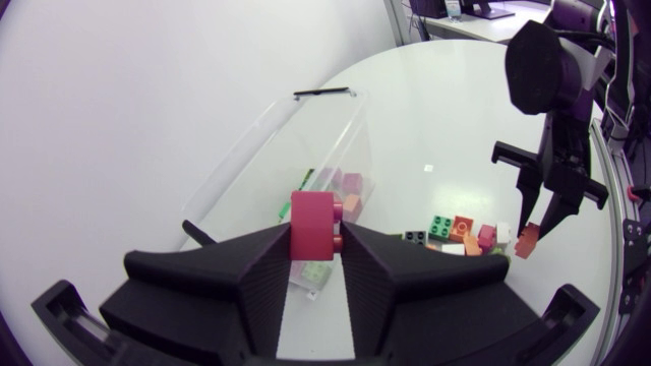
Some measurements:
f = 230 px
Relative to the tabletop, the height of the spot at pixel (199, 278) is 299 millimetres.
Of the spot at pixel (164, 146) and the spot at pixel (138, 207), the spot at pixel (138, 207) is lower.
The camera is 329 millimetres above the tabletop.
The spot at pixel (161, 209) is 102 millimetres above the tabletop.
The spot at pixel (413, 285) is 281 millimetres above the tabletop.
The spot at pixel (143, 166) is 207 millimetres above the tabletop.
